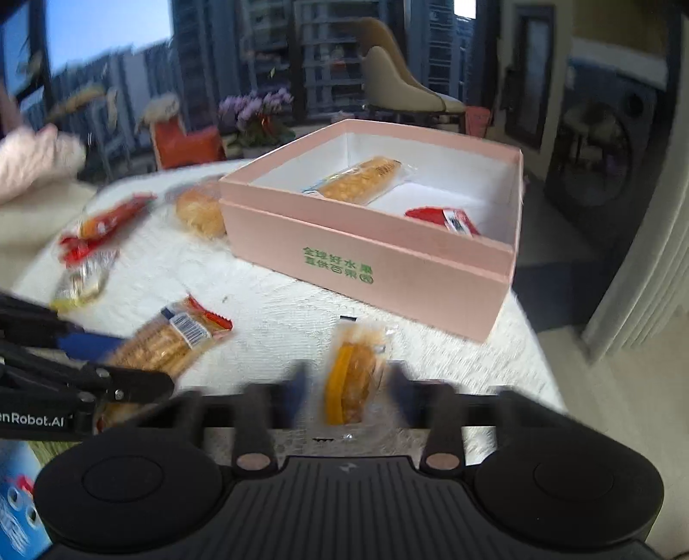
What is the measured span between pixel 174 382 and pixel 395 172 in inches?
10.74

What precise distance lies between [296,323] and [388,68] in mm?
1505

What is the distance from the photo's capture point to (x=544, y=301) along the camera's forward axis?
2.958ft

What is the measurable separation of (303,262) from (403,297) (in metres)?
0.068

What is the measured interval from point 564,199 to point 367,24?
1.269 m

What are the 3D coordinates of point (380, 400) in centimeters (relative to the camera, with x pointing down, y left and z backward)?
(5.3, -1.6, -15.2)

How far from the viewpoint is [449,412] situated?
81mm

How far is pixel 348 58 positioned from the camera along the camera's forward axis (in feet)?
5.600

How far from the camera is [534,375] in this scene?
15.6 cm

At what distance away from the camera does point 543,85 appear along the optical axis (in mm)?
1268

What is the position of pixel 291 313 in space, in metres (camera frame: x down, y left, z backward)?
(0.013, 0.034, -0.196)

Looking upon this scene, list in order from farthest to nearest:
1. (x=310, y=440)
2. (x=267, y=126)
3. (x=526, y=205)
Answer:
(x=267, y=126) → (x=526, y=205) → (x=310, y=440)

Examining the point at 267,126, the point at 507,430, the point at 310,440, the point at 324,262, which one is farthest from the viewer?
the point at 267,126

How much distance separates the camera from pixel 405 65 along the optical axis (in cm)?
123.4

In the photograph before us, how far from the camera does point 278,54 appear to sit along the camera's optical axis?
1678 mm

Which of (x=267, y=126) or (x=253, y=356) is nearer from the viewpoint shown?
(x=253, y=356)

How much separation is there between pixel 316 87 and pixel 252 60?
19.22 inches

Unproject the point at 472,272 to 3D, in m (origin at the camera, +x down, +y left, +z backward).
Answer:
(-0.010, -0.060, -0.146)

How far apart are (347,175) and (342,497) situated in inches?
11.22

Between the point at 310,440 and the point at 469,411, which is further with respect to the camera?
the point at 310,440

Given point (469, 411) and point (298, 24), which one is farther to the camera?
point (298, 24)

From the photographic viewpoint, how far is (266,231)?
0.692 feet

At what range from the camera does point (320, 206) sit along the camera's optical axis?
0.182 metres
